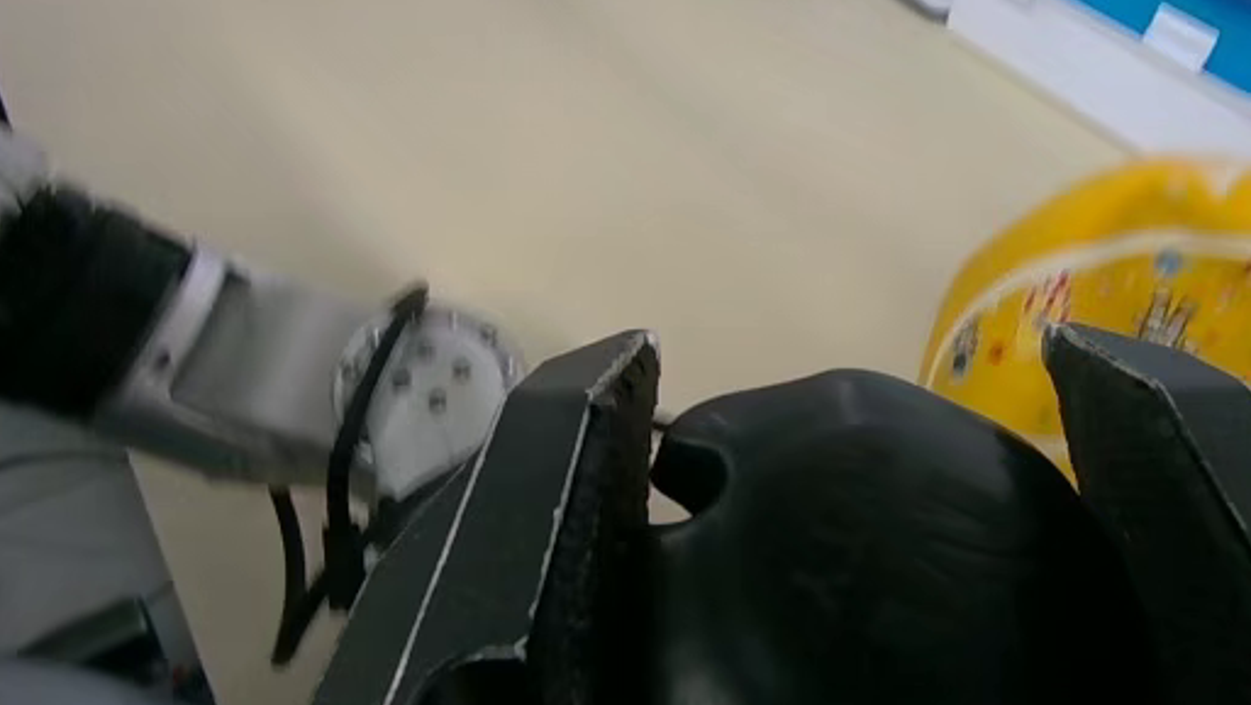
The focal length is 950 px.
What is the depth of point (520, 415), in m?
0.07
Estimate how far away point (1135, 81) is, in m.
0.58
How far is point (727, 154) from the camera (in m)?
0.55
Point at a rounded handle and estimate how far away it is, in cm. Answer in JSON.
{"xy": [869, 625], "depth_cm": 6.8}
